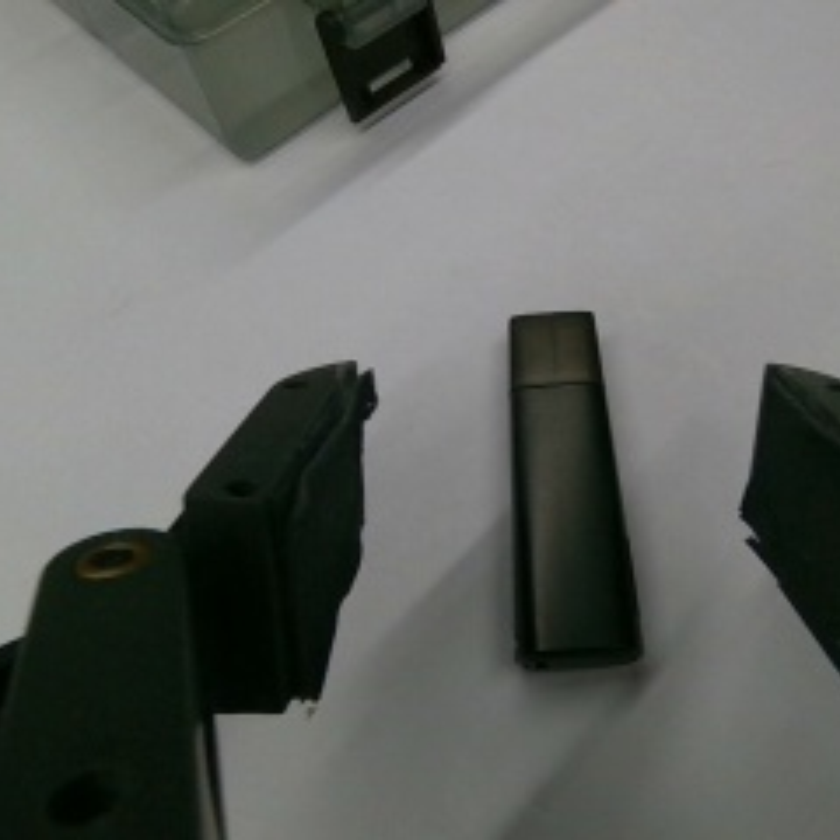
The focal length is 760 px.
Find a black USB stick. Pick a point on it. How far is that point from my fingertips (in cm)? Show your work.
Where the fingertips would meet: pixel (579, 433), depth ≈ 11.2 cm
Black USB stick: pixel (572, 491), depth ≈ 12.0 cm
Forward = object depth - fingertip depth = 12.0 - 11.2 = 0.8 cm
Right of the fingertips ≈ 0.0 cm
Down from the fingertips ≈ 0.9 cm
Distance = √(forward² + right² + down²) = √(0.8² + 0.0² + 0.9²) = 1.2 cm
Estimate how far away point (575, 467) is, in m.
0.122
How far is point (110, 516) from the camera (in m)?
0.132
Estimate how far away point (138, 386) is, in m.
0.144
